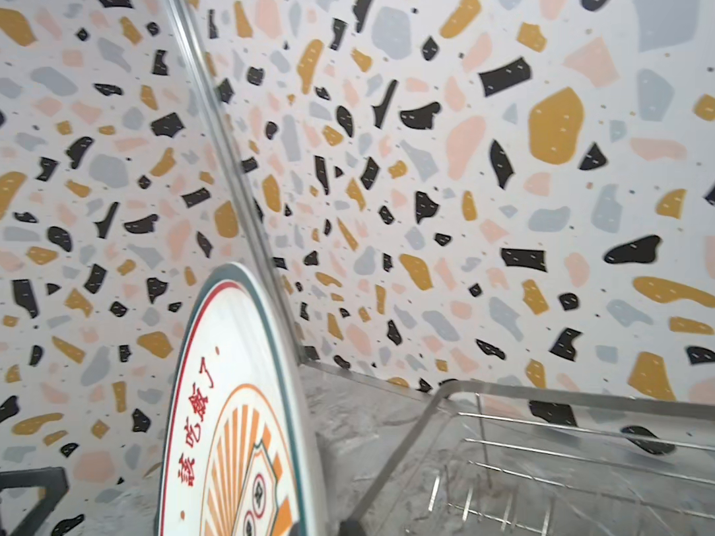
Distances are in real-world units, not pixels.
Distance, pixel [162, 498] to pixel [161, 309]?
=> 63.3 cm.
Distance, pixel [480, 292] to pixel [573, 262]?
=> 12.4 cm.
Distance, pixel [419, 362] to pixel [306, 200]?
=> 31.5 cm.
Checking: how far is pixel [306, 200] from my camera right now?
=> 76.0 cm.
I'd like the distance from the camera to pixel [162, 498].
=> 20.0 cm.
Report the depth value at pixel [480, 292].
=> 58.7 cm.
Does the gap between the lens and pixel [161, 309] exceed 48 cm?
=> Yes.
